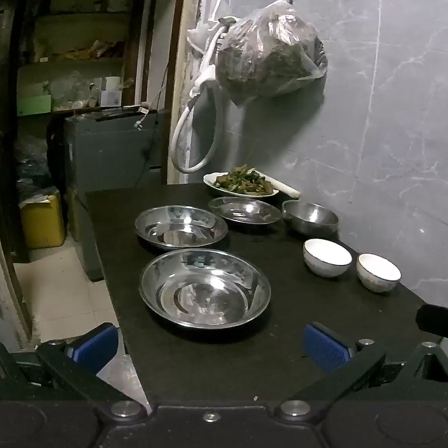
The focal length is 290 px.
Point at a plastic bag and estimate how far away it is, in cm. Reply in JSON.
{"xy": [270, 53], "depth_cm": 49.2}
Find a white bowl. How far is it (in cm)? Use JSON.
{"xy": [374, 265], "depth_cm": 45.8}
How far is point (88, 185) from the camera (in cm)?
123.5
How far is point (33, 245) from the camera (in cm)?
167.5
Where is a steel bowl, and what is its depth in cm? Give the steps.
Pixel: (198, 288)
Edge pixels: (140, 281), (270, 296)
Span in pixels = √((270 − 140)² + (296 − 281)²) = 131 px
Real span ≈ 16.2 cm
Distance from the camera = focal length × real span ÷ span in pixels = 290 × 16.2 ÷ 131 = 35.9 cm
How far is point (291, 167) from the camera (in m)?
0.700
